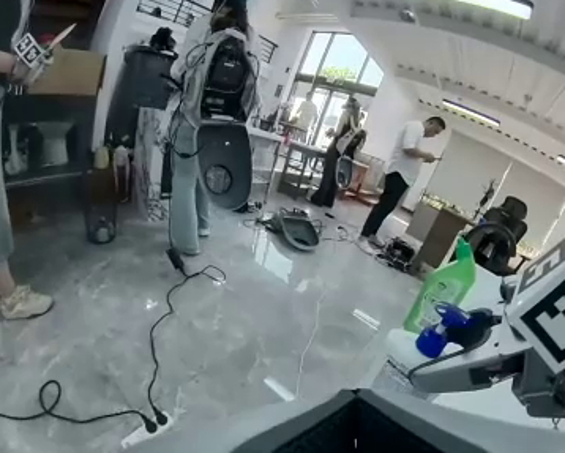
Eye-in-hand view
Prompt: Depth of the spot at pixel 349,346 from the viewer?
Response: The camera is 113.5 centimetres from the spot at pixel 349,346.

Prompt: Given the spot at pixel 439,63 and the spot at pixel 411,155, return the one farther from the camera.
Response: The spot at pixel 439,63 is farther.

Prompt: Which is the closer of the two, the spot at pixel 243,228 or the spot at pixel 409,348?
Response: Closer: the spot at pixel 409,348

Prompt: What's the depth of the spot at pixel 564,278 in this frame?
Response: It's roughly 7.3 centimetres from the lens.

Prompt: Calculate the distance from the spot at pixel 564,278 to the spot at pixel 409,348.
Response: Around 16.8 centimetres.

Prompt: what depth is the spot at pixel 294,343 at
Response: It's roughly 109.9 centimetres from the lens.

